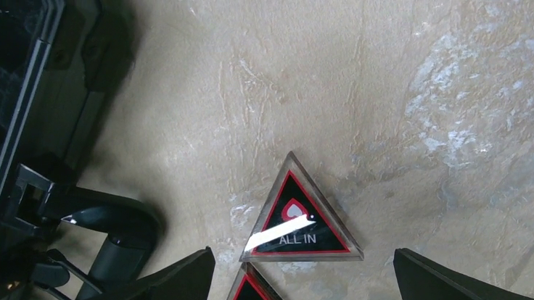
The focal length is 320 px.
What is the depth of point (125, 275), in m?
0.182
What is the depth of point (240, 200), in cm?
17.8
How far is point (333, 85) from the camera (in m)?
0.153
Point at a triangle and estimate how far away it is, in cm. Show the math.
Pixel: (300, 232)
Edge pixels: (301, 166), (301, 260)
Apparent size = 260 - 166 = 94 px
True size ≈ 5.4 cm
Depth = focal length × true size / apparent size = 320 × 5.4 / 94 = 18.4 cm
